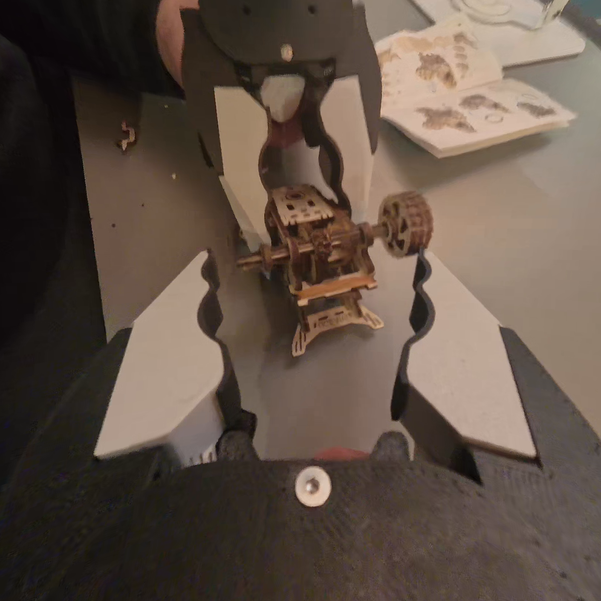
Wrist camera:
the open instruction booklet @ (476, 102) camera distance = 25.1 centimetres.
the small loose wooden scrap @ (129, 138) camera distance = 23.9 centimetres.
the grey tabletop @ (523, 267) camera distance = 21.1 centimetres.
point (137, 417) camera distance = 6.8 centimetres.
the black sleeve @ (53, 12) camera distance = 20.9 centimetres.
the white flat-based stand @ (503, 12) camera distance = 32.5 centimetres.
